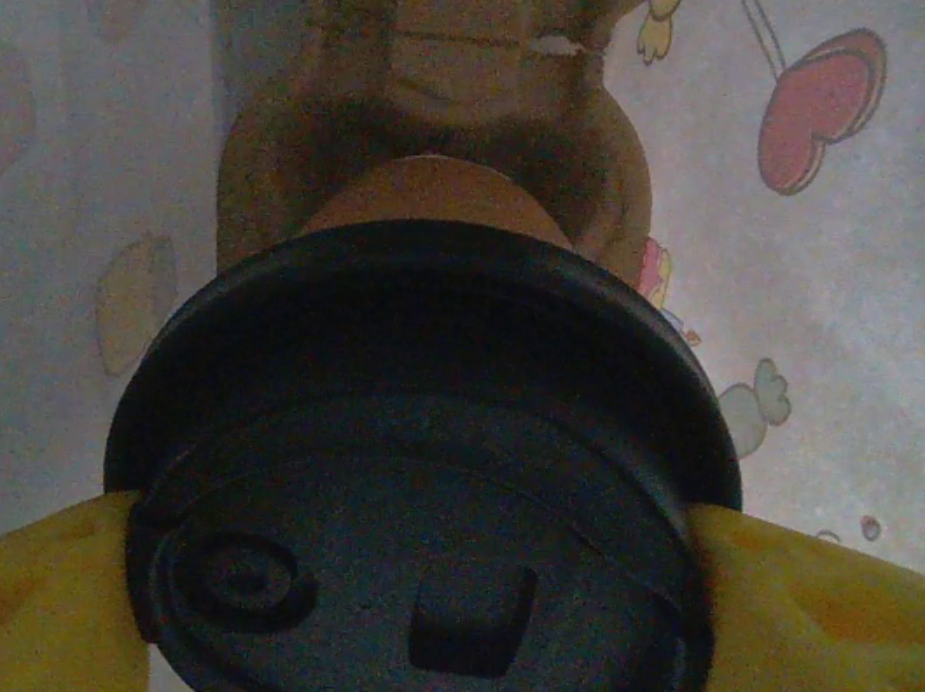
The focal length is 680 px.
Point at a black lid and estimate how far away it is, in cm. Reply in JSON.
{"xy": [418, 446], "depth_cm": 6.6}
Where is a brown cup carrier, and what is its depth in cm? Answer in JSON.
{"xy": [465, 0], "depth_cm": 15.0}
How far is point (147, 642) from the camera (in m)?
0.09
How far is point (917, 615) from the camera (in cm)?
6.6
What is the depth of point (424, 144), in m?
0.17
